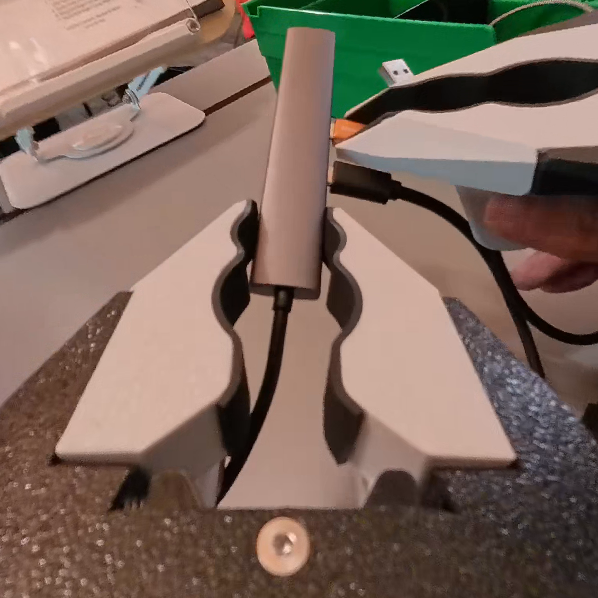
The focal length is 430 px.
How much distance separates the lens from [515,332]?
0.725 feet

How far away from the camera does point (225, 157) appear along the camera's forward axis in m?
0.40

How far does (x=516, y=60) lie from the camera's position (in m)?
0.13

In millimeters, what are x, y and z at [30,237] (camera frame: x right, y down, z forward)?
(-243, -58, 373)

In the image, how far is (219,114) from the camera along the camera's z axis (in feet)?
1.57

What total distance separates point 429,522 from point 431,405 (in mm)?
21

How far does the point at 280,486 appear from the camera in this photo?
0.20 meters

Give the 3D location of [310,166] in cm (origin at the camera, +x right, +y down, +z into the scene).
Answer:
(0.3, -4.5, 13.9)

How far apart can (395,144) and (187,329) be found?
9.1cm

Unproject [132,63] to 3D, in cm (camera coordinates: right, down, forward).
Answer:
(-14.8, -20.9, 35.0)

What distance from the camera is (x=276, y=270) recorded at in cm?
12.4

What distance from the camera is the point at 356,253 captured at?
10.9 centimetres

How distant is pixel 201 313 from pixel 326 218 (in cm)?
5.2

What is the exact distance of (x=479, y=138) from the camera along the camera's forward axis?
119 mm

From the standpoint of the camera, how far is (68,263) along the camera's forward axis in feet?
1.10
